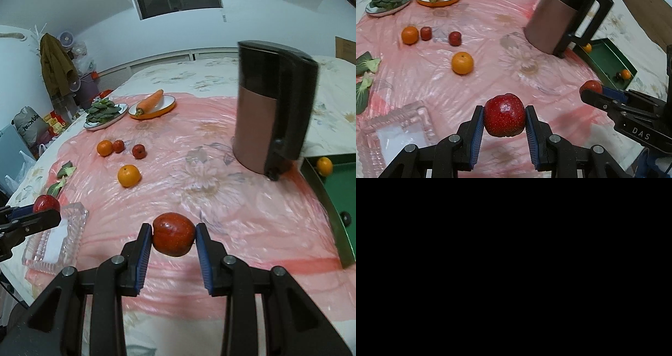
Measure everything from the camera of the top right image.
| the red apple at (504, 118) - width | 3 centimetres. |
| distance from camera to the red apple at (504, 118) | 10 centimetres. |
